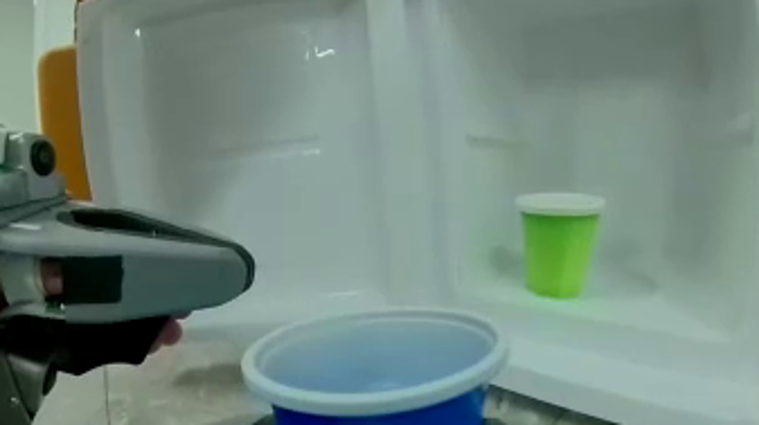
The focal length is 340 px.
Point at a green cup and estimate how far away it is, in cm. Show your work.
Position in the image: (559, 246)
Edge pixels: (523, 246), (593, 246)
Apparent span = 593 - 523 = 70 px
Real span ≈ 5.7 cm
Depth = focal length · real span / apparent span = 340 · 5.7 / 70 = 27.7 cm
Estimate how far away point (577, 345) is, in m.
0.246
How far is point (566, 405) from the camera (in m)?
0.219
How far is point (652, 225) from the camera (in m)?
0.307
